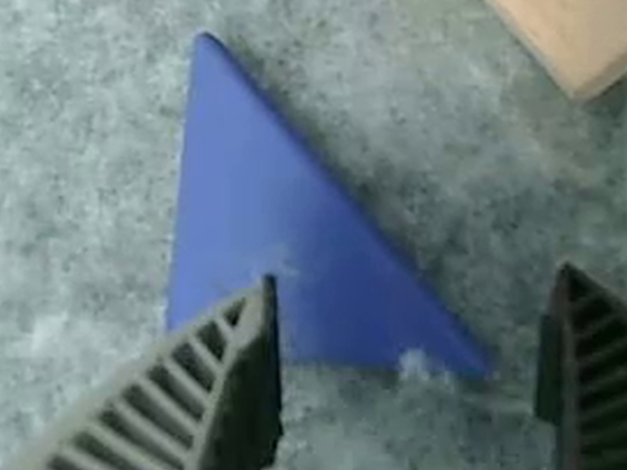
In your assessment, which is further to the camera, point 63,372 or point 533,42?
point 63,372

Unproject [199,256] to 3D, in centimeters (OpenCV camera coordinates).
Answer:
(-1.6, 0.3, 14.5)

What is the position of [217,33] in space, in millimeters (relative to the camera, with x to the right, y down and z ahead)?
(-14, -30, 156)

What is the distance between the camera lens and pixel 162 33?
15.9 cm

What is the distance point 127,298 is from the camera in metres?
0.158

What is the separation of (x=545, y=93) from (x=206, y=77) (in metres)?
0.047

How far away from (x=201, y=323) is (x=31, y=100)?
6.5 centimetres

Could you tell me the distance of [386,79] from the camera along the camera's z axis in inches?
5.86

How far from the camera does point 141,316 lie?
0.157 meters

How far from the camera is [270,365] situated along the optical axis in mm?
123

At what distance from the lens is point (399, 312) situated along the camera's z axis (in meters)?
0.137

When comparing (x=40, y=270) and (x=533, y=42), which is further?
(x=40, y=270)

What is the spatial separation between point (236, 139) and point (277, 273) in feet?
0.063

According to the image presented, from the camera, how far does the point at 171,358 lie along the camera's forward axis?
114 mm

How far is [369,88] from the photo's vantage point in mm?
149

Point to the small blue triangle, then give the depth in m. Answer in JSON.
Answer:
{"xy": [284, 245], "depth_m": 0.141}

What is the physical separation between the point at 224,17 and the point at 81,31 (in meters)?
0.024
